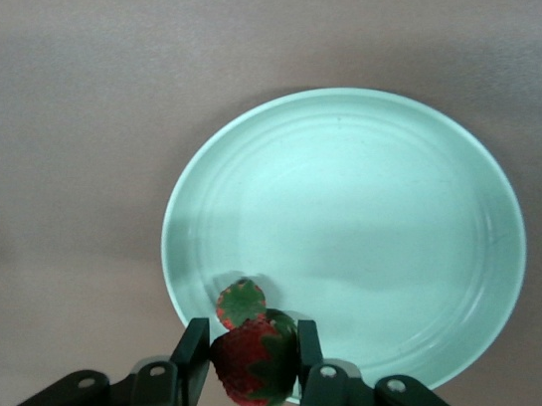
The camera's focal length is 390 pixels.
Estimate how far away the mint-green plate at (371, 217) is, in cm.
20.9
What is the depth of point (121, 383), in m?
0.118
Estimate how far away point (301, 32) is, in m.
0.199
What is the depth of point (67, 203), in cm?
25.0
